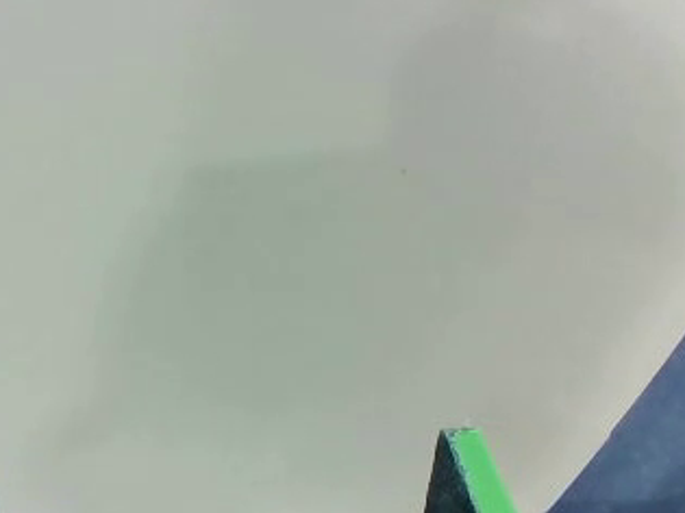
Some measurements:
The spot at pixel 564,348 lies at roughly 37.1 cm from the camera.
The segment joining the spot at pixel 538,168 and the spot at pixel 61,205 has a length of 20.3 cm.
Of the spot at pixel 538,168 and the spot at pixel 61,205, the one nearer the lens is the spot at pixel 61,205.
The spot at pixel 525,35 and the spot at pixel 305,57 are 10.1 cm apart.
The distance from the camera to the spot at pixel 453,142 is 32.4 cm.
Going straight from the spot at pixel 564,348 to the spot at pixel 503,320 covers 4.2 cm.
Ranking the spot at pixel 503,320 and the spot at pixel 305,57 by depth, the farther comes out as the spot at pixel 503,320.
